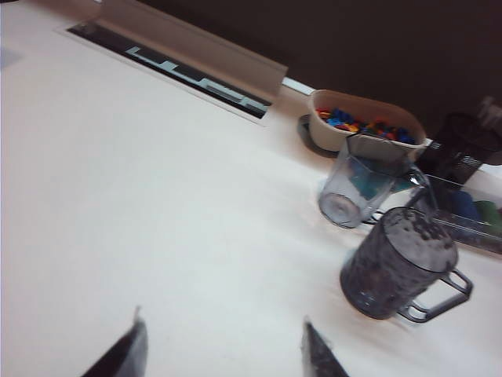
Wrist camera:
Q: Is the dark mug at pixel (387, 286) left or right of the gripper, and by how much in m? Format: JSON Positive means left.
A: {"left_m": -0.132}
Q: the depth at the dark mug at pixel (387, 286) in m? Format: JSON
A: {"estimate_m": 0.343}
